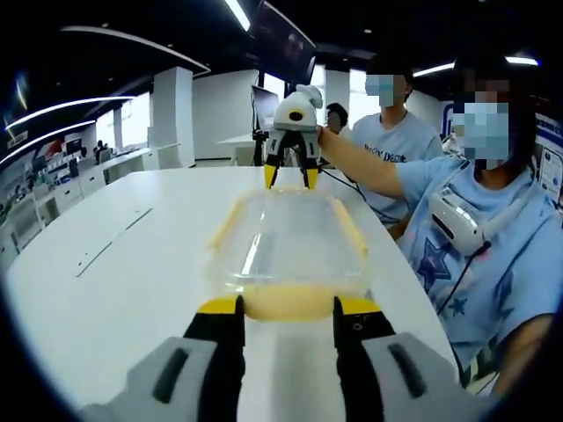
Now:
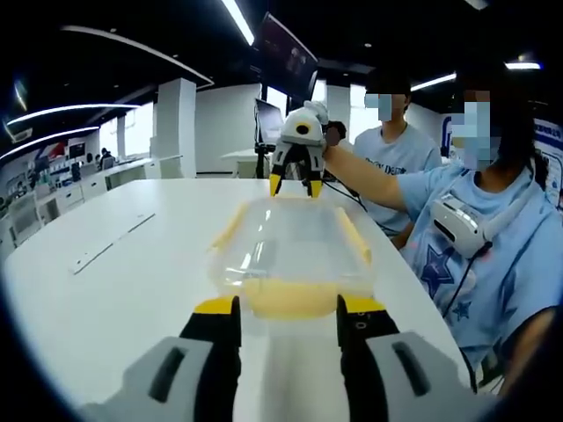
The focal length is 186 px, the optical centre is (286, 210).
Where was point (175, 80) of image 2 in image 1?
[171, 69]
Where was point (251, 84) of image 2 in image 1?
[247, 70]
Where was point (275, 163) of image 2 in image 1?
[269, 153]
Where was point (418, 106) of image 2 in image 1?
[419, 93]
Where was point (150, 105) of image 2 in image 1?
[146, 95]
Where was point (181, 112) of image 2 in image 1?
[178, 100]
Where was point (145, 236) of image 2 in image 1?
[144, 232]
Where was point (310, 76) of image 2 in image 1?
[308, 61]
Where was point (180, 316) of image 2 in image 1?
[183, 318]
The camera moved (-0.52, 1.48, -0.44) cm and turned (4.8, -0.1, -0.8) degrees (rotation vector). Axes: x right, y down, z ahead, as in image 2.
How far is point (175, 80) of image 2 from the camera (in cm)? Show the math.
In image 1: (171, 69)
Lens distortion: too large to triangulate
Depth by eye ≈ 293.0 cm
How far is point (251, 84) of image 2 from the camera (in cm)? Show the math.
In image 1: (247, 70)
Lens distortion: too large to triangulate
Depth by eye ≈ 396.5 cm
